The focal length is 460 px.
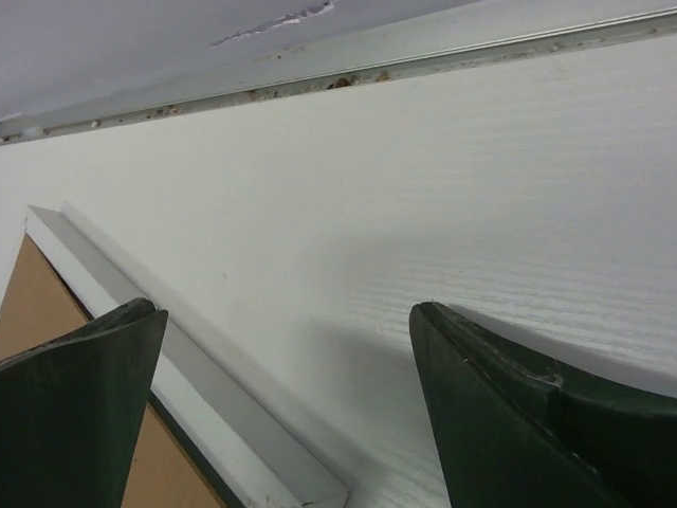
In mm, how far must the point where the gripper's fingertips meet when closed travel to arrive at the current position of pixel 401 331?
41

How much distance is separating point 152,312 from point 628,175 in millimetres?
140

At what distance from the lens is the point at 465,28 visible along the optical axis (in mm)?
170

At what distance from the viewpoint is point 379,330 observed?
16.4 centimetres

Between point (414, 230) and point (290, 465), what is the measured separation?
3.65 inches

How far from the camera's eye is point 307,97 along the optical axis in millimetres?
207

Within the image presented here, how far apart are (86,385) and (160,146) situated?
217 mm

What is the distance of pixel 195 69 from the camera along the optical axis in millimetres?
272

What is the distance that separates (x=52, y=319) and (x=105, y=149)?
0.432 ft

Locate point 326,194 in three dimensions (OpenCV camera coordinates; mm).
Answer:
(-5, -25, 190)

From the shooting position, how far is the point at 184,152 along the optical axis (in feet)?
0.851

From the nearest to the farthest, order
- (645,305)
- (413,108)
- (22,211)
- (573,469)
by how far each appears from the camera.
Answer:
(573,469) < (645,305) < (413,108) < (22,211)

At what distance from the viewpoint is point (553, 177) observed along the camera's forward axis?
0.460 ft

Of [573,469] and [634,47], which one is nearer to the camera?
[573,469]

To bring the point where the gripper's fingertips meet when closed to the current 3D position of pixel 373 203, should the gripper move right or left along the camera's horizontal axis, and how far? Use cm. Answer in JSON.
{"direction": "right", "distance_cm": 3.0}

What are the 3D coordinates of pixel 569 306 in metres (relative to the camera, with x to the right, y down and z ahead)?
(0.063, 0.014, 0.131)

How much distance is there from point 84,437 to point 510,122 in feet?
0.483

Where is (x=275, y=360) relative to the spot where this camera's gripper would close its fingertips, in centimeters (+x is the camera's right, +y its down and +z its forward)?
(-0.9, 2.6, 4.1)

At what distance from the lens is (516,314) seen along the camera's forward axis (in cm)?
13.9

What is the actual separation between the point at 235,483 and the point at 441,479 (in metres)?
0.071

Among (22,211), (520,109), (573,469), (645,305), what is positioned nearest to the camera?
(573,469)

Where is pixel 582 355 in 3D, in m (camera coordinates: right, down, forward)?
(0.064, 0.027, 0.127)

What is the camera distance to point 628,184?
12.9cm

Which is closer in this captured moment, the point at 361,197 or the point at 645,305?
the point at 645,305

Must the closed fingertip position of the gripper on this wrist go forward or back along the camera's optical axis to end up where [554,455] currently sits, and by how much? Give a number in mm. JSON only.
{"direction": "back", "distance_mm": 75}

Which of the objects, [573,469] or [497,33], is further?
[497,33]

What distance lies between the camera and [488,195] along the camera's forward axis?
15.1 cm
